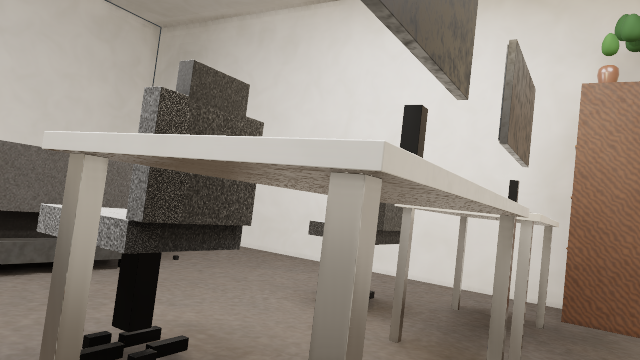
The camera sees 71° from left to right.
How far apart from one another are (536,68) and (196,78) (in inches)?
152.45

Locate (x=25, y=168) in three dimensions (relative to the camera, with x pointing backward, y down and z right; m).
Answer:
(-2.736, -0.070, -1.794)

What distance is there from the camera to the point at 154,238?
1426 millimetres

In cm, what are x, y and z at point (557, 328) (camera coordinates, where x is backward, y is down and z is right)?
(-315.9, 104.4, 167.0)

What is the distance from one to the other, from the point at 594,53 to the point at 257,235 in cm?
419.5

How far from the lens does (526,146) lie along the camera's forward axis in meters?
2.950

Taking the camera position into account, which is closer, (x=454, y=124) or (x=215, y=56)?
(x=454, y=124)

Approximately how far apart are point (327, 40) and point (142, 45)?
10.832 feet

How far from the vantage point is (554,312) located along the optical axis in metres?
3.783

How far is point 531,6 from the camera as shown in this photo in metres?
4.418

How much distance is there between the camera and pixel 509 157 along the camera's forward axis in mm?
4370

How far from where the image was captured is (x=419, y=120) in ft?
3.787

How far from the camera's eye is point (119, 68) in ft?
22.378

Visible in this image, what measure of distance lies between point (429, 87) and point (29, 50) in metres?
5.017

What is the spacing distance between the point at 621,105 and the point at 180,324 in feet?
11.178

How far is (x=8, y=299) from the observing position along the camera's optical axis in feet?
7.497

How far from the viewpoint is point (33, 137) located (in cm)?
585.4

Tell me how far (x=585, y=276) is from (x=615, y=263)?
0.722 ft

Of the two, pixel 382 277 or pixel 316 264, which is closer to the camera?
pixel 382 277

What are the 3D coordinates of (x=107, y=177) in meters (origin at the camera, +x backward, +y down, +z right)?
(-3.200, -0.018, -1.513)

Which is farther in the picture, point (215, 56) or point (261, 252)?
point (215, 56)

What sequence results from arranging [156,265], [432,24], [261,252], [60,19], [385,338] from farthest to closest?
[60,19] → [261,252] → [385,338] → [156,265] → [432,24]

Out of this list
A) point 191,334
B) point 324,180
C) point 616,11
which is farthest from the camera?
point 616,11
